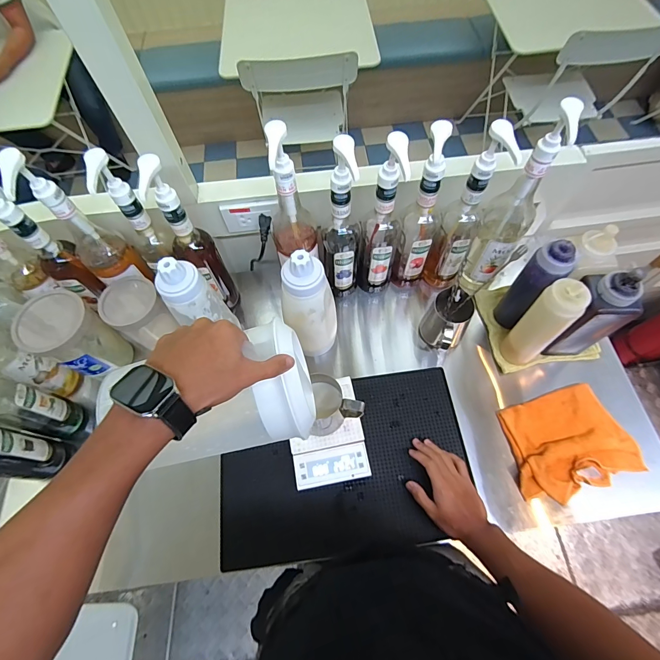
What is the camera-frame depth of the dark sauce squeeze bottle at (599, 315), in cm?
65.5
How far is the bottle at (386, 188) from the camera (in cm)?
67.4
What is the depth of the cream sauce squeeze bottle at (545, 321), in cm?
65.8
